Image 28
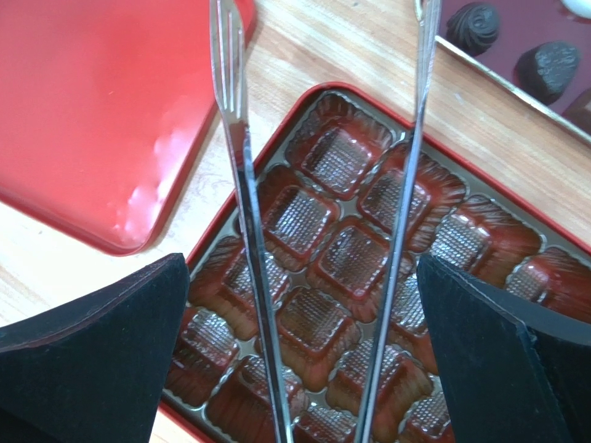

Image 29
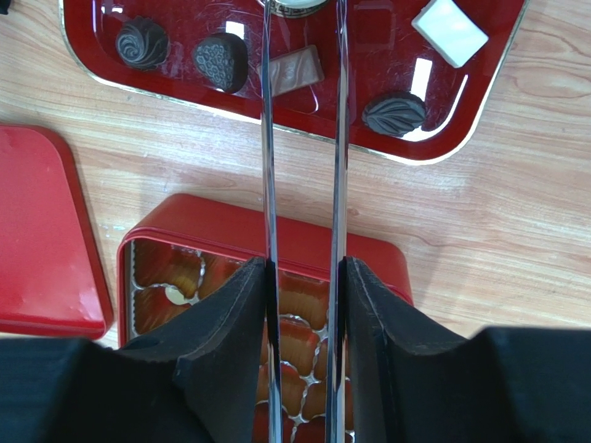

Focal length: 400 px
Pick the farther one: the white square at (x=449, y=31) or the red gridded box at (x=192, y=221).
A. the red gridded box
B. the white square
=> A
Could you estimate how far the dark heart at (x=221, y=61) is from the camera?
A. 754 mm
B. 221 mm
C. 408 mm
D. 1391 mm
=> B
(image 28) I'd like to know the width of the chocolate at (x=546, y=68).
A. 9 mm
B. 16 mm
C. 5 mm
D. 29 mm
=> D
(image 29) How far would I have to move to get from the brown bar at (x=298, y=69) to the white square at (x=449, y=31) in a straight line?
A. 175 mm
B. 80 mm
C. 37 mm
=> B
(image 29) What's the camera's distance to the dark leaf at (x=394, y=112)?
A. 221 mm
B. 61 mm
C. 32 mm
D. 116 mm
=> A
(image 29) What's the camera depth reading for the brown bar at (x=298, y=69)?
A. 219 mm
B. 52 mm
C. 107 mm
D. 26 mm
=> A
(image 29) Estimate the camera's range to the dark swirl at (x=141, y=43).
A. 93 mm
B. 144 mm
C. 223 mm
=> C
